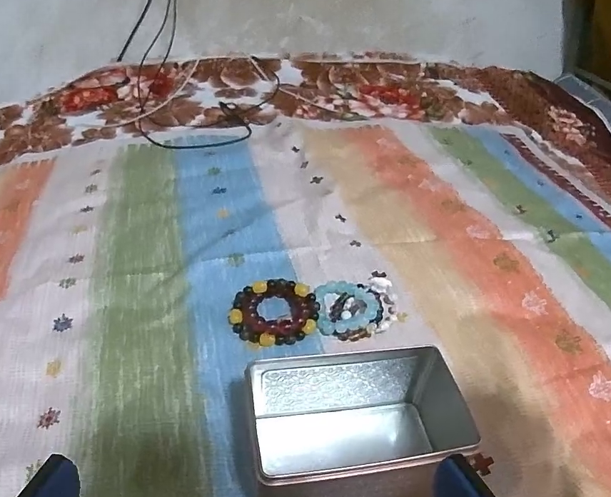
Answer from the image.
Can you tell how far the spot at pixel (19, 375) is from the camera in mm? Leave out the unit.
323
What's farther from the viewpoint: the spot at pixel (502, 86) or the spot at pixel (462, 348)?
spot at pixel (502, 86)
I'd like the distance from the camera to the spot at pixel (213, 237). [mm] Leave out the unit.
520
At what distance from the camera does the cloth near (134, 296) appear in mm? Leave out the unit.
423
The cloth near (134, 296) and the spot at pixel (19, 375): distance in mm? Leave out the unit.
143
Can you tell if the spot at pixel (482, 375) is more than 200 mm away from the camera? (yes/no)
Yes.
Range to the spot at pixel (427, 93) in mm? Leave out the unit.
1010
